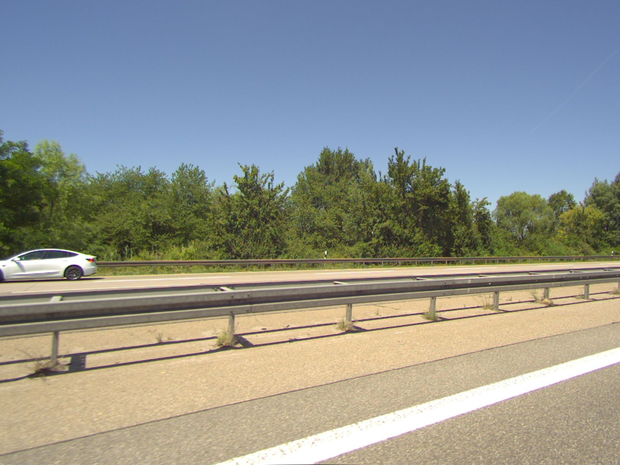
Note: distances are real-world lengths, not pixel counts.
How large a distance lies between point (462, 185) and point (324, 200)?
23.1 m

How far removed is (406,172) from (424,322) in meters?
31.4

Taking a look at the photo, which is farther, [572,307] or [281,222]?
[281,222]

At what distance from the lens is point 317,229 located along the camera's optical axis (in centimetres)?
5668

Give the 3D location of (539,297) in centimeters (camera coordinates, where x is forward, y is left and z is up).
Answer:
(918, -557, -152)

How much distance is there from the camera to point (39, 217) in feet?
81.5

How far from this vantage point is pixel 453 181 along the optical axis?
1723 inches

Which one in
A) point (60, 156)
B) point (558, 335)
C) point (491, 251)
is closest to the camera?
point (558, 335)

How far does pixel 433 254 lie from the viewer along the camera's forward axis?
3871cm

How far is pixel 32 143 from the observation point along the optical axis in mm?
25159

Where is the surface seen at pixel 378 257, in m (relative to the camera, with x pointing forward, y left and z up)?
(31.48, -5.69, -1.98)

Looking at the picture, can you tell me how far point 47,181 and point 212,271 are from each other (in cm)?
1281

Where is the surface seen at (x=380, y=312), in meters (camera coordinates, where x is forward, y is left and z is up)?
(7.52, -1.40, -1.52)

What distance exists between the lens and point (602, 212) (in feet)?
212

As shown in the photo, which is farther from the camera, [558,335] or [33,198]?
[33,198]

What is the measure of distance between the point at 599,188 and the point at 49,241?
7849 cm

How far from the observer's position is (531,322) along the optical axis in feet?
22.1

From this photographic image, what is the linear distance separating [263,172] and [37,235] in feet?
50.8

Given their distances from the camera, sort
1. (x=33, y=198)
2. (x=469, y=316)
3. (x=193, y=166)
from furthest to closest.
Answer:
(x=193, y=166) → (x=33, y=198) → (x=469, y=316)

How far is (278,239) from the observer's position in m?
30.2

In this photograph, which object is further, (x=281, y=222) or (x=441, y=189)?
(x=441, y=189)

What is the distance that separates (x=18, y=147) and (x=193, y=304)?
84.0 ft

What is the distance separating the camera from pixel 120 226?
4916 cm
